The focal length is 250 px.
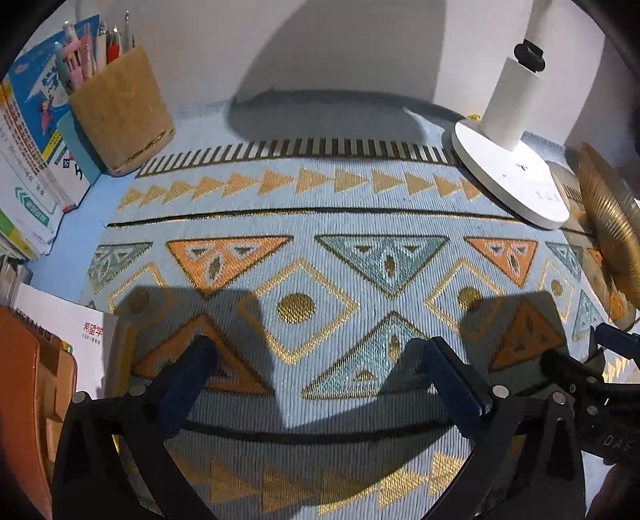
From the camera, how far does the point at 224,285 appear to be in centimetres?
12.7

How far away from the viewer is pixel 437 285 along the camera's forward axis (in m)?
0.13

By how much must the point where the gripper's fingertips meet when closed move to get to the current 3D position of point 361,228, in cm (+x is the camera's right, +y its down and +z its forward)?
(2.7, -5.8, 1.5)

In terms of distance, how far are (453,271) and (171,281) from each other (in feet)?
0.55

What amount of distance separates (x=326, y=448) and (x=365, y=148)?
0.687 ft

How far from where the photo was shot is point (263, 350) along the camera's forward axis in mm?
111

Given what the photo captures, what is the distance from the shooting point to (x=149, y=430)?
0.05 metres

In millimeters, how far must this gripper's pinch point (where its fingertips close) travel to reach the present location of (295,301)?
21

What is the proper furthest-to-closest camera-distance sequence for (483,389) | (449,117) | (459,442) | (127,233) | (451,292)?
(449,117), (127,233), (451,292), (459,442), (483,389)

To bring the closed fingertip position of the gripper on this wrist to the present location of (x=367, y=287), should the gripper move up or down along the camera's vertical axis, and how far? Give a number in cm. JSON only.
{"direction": "up", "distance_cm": 2.4}

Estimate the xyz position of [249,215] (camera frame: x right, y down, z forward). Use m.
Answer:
(-0.043, -0.033, 0.151)

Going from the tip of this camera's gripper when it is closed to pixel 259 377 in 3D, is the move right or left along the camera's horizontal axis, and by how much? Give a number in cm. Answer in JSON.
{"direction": "left", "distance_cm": 2.7}

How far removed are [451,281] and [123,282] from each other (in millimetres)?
209

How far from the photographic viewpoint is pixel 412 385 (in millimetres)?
101

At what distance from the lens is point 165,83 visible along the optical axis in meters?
0.19

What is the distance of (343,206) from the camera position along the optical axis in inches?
6.06

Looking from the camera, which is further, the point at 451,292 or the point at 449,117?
the point at 449,117

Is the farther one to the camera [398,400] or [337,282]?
[337,282]

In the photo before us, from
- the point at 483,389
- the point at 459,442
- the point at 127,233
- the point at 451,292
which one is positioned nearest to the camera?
the point at 483,389

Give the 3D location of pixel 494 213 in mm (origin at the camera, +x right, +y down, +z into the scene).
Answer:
(142, -43, 155)

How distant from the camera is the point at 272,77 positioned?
0.686 ft

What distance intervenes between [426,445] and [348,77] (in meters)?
0.32

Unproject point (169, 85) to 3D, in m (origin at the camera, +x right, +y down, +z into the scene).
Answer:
(-0.176, -0.218, 0.194)

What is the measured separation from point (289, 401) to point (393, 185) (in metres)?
0.15

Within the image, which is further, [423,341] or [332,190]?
[332,190]

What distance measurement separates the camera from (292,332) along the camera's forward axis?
115 mm

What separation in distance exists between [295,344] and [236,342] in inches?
1.16
